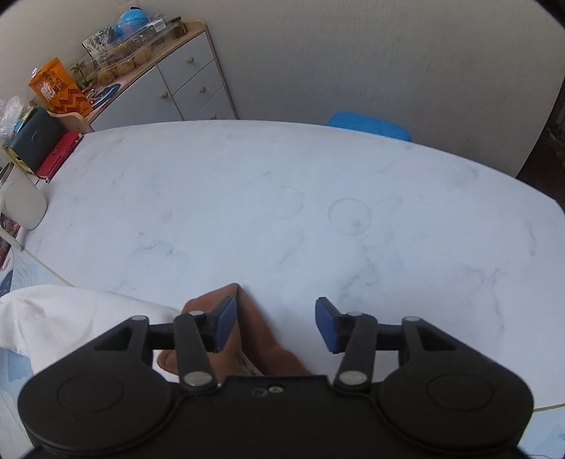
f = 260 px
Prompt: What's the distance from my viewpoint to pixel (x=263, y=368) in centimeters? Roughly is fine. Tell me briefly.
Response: It's 17cm away.

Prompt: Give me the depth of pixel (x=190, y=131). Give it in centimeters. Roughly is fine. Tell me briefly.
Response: Roughly 35cm from the viewpoint.

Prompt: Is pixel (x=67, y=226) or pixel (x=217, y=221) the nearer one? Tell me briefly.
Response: The closer one is pixel (x=217, y=221).

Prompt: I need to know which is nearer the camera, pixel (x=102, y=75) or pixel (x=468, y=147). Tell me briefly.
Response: Going with pixel (x=102, y=75).

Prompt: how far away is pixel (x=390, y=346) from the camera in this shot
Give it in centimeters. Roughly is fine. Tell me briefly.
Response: About 9cm.

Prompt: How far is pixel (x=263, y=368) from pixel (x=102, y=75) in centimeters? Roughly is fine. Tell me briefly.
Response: Roughly 86cm.

